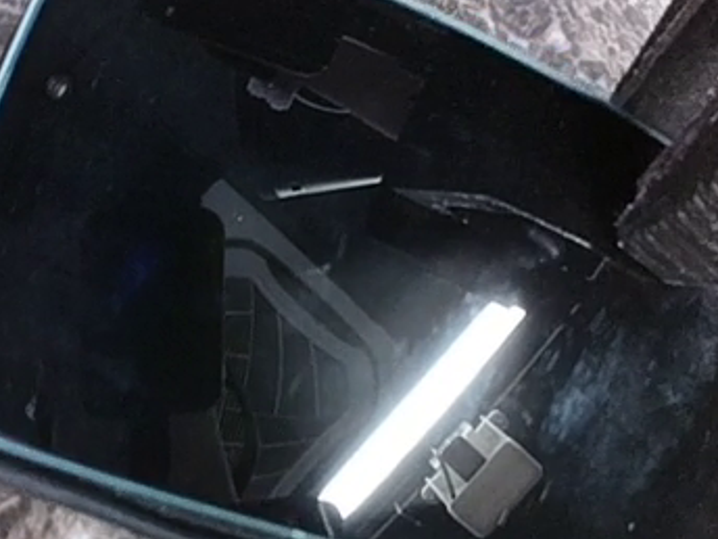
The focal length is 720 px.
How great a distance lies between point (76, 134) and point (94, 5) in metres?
0.020

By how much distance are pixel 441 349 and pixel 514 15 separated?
0.063 metres

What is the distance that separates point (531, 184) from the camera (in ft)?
0.358

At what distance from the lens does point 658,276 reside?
4.46 inches

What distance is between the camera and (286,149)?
0.099 m

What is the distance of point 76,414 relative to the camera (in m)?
0.086

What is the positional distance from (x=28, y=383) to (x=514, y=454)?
0.070 metres

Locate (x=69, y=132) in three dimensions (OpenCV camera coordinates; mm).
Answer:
(-38, -19, 90)

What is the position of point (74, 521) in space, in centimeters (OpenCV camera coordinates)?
(-3.8, 3.3, 8.7)

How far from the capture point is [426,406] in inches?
3.93

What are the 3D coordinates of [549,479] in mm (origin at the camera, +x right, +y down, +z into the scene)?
(30, 32, 104)

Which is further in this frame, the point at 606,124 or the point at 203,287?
the point at 606,124

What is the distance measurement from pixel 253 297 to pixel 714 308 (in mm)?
84

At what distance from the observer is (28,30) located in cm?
9.1

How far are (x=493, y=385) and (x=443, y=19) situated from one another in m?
0.058

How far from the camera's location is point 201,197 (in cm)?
9.5

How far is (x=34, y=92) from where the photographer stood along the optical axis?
0.293 feet

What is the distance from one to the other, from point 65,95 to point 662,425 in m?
0.106

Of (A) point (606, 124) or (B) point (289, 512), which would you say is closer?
(B) point (289, 512)

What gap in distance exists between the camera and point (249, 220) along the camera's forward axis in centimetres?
9.6
